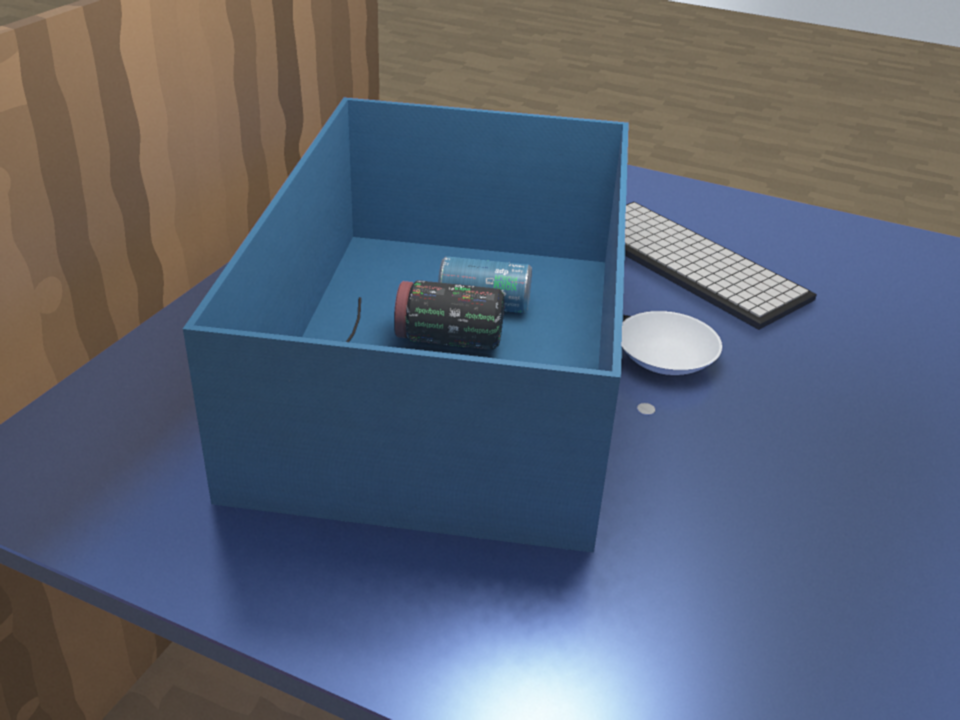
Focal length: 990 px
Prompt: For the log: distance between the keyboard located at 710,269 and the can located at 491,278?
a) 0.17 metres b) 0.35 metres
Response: b)

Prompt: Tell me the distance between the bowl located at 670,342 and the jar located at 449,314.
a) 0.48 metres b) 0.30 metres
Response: b)

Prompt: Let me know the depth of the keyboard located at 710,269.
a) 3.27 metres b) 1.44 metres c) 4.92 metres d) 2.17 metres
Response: b)

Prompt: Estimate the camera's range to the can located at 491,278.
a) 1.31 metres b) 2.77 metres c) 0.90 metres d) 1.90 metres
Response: a)

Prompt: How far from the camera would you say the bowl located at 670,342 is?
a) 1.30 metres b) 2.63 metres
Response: a)

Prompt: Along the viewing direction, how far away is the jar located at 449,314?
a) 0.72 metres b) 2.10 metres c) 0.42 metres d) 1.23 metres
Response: d)

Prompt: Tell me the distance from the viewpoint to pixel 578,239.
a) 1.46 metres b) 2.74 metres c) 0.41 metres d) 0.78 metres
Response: a)

